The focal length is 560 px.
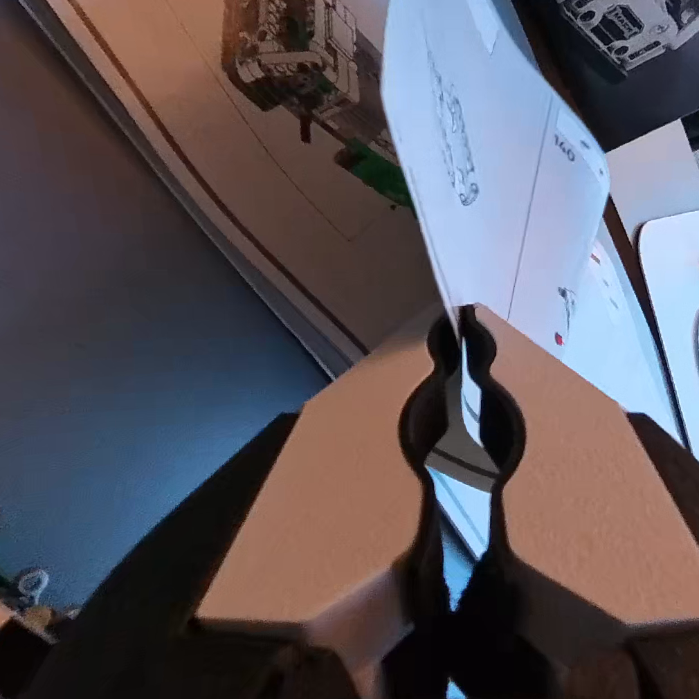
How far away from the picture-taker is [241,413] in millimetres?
184

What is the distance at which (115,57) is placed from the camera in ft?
0.595

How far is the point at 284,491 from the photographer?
0.084 meters

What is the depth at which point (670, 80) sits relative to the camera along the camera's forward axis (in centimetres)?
28.0

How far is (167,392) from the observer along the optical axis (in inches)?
6.88

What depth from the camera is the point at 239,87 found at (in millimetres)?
201

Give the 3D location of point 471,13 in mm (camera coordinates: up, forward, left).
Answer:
(107, 177, -41)

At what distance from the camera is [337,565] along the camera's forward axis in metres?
0.071

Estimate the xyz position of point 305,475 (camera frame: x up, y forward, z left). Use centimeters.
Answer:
(-1.9, 8.6, 0.5)

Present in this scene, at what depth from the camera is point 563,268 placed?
207 mm

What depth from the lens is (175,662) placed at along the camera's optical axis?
0.065 meters
